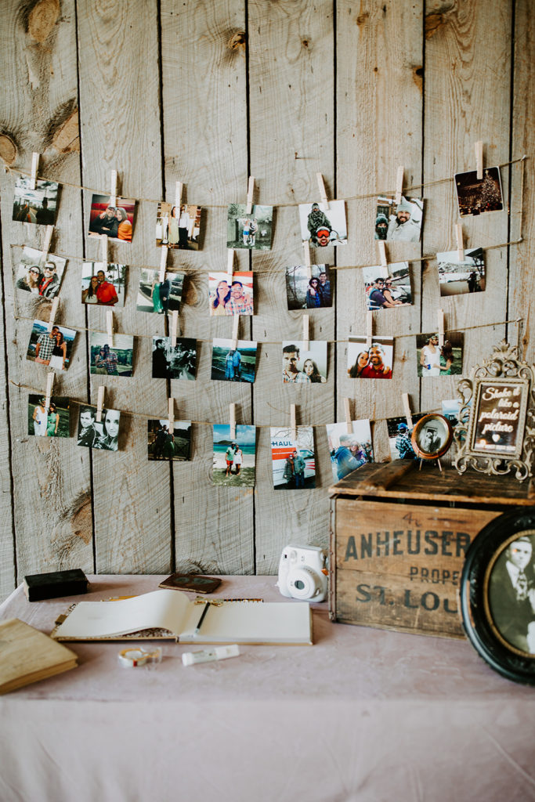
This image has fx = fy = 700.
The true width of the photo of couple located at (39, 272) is 0.11 m.
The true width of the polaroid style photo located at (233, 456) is 0.09 m.
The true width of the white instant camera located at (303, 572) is 0.12 m.
